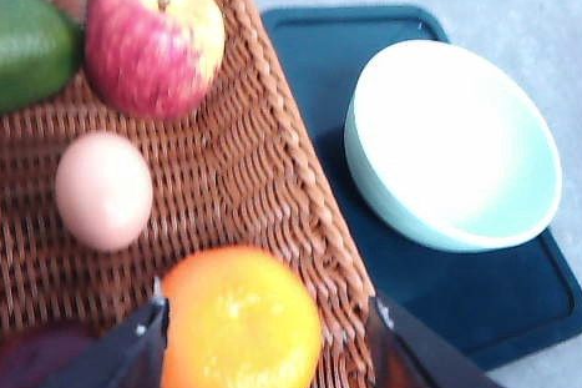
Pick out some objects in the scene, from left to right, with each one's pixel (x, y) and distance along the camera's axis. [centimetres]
brown egg: [104, 185]; 25.7 cm
light green bowl: [449, 151]; 39.2 cm

